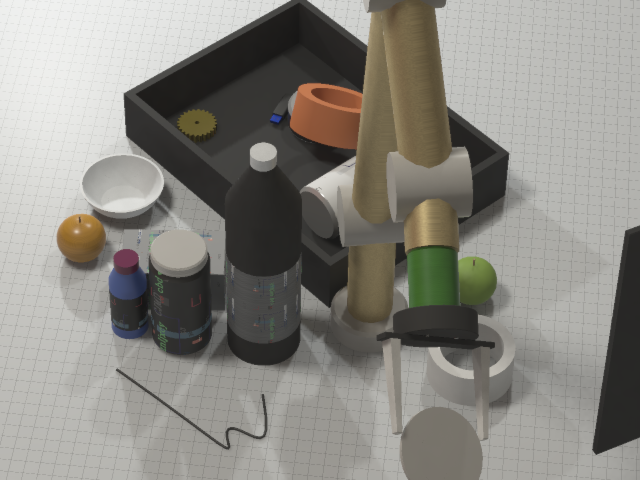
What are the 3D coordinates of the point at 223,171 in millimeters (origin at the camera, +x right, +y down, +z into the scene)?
(-120, -85, 3008)

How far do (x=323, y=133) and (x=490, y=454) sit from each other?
0.481m

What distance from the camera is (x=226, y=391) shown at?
2.858m

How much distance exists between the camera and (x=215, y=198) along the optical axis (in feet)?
9.996

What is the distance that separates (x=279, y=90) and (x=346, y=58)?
99mm

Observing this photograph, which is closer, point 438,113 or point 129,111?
point 438,113

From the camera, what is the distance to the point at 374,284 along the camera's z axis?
2.841 meters

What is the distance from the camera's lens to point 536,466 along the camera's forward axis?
2787 mm

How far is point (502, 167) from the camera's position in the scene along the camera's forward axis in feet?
9.999

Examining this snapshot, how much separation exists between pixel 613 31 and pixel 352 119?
48.9cm

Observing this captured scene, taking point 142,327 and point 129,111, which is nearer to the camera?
point 142,327

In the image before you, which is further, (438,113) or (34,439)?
(34,439)

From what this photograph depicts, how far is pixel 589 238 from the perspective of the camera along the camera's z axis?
9.979 feet

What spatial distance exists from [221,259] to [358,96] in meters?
0.317

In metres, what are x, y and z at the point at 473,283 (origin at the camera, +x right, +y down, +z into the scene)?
(0.185, 0.052, 2.921)

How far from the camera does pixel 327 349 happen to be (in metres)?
2.906

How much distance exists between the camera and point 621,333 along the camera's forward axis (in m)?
2.475
